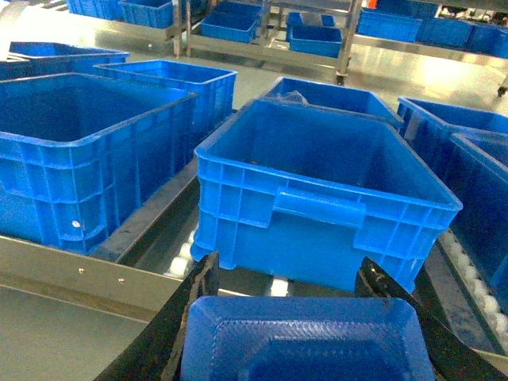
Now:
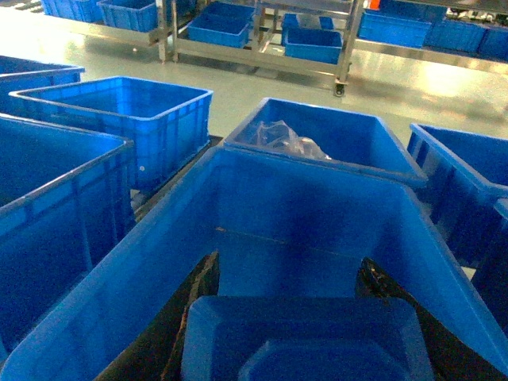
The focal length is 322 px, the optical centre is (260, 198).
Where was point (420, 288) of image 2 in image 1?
[393, 174]
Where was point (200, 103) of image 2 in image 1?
[229, 80]
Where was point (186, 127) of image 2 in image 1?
[219, 97]
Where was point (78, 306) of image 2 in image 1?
[212, 142]
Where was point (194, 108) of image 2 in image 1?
[225, 82]
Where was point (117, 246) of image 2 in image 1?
[218, 127]
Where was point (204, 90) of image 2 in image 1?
[229, 71]
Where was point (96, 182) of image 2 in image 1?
[178, 115]
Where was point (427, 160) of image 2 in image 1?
[410, 122]
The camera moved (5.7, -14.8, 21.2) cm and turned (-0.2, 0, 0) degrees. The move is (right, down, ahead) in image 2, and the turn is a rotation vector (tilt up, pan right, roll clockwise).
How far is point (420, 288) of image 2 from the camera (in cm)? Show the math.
Match in image 1: (393, 174)
Lens distortion: small
Without the rotation = (393, 174) rotated by (0.2, 0, 0) degrees = (393, 173)
Disparity in y = 173 - 288 = -115 px
Pixels from centre = 173 - 198 = -25 px
Depth = (focal length · move down - pixels from centre · move ahead) / disparity = (322 · (-14.8) - (-25) · 21.2) / (-115) = (-4765.6 - (-530)) / (-115) = -4235.6 / (-115) = 36.8 cm
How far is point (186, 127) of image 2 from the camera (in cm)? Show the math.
Match in image 1: (219, 97)
Lens distortion: small
Without the rotation = (219, 97) rotated by (0.2, 0, 0) degrees = (219, 96)
Disparity in x = 219 - 186 = 33 px
Pixels from centre = 219 - 260 = -41 px
Depth = (focal length · move right - pixels from centre · move ahead) / disparity = (322 · 5.7 - (-41) · 21.2) / 33 = (1835.4 - (-869.2)) / 33 = 2704.6 / 33 = 82.0 cm
